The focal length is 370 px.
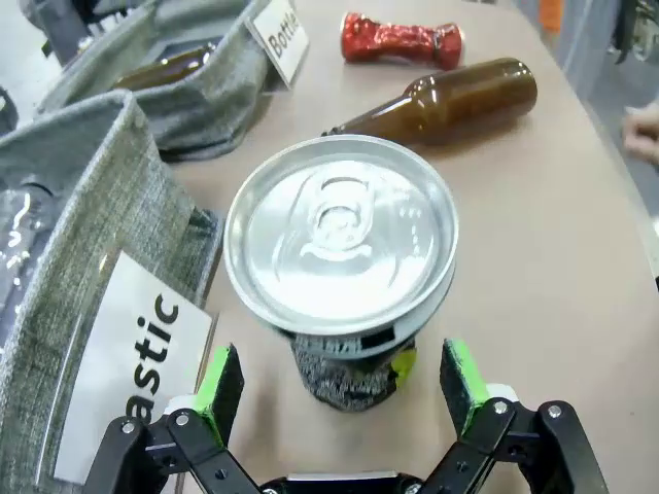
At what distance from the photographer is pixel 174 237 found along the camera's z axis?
19.8 centimetres

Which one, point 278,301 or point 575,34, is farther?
point 575,34

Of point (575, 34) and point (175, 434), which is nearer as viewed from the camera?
point (175, 434)

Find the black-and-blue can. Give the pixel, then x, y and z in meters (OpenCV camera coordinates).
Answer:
(342,245), at (0.003, -0.002, 0.082)

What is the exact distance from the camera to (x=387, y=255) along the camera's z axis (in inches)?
3.18

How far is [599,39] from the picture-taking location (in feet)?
3.49

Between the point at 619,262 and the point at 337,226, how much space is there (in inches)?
9.52

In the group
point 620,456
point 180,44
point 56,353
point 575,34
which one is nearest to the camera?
point 56,353

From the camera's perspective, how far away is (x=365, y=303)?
0.08 metres

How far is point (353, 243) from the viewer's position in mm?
82

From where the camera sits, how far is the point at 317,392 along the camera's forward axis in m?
0.17

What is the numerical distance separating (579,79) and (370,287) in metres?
1.79

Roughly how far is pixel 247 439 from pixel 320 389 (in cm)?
5.4

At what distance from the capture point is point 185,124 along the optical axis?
10.76 inches

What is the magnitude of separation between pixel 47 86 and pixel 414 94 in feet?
2.04

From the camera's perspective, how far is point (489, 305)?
20.7 centimetres

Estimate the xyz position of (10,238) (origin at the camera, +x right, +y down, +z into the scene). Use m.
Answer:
(-0.216, -0.011, 0.187)

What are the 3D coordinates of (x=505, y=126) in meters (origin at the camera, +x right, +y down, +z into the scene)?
(0.156, -0.115, 0.296)
